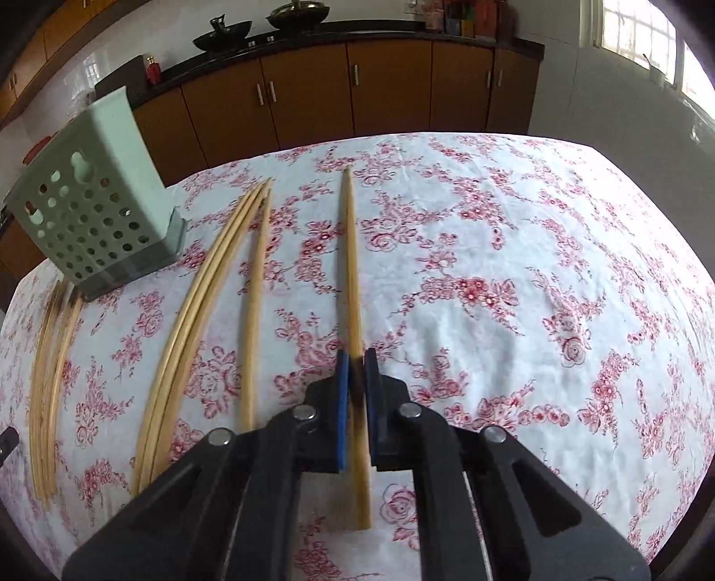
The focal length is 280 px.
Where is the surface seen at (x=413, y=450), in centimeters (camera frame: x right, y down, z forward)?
(1.6, 4.4, 6.6)

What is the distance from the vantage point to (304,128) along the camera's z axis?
1.103 meters

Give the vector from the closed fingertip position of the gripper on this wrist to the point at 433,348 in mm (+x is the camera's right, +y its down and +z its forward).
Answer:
(36, -9, 0)

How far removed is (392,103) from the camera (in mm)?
1080

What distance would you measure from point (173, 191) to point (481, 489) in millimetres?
347

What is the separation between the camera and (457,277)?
15.5cm

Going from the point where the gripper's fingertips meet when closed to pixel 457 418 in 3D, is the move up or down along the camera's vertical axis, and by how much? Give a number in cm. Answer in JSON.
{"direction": "down", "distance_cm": 2.0}

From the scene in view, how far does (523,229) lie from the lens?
0.178 metres

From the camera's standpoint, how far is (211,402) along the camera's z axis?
0.383 feet

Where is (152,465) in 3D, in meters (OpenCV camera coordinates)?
(-0.104, 0.088, 0.089)

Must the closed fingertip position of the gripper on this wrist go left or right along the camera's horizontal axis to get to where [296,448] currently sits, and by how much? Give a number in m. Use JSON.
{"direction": "left", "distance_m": 0.017}

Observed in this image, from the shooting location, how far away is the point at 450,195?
205 mm

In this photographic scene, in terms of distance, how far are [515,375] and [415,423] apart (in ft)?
0.252

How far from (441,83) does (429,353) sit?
1.423 m

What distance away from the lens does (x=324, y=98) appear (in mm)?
1001

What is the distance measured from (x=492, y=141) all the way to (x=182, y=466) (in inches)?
15.53

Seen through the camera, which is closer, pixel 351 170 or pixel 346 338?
pixel 346 338

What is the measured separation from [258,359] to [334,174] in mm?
175

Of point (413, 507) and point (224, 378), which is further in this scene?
point (224, 378)

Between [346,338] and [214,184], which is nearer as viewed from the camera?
[346,338]

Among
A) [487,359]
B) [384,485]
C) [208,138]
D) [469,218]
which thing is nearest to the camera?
[384,485]

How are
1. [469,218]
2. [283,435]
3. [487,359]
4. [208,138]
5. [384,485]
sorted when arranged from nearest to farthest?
[283,435]
[384,485]
[487,359]
[469,218]
[208,138]

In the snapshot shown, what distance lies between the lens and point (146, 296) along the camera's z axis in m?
0.160

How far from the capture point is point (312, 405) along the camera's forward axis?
0.086 m

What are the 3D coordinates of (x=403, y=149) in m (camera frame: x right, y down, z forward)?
(0.050, -0.148, 0.258)

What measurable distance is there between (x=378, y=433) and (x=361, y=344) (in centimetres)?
6.3

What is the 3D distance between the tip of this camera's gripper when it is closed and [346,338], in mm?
16
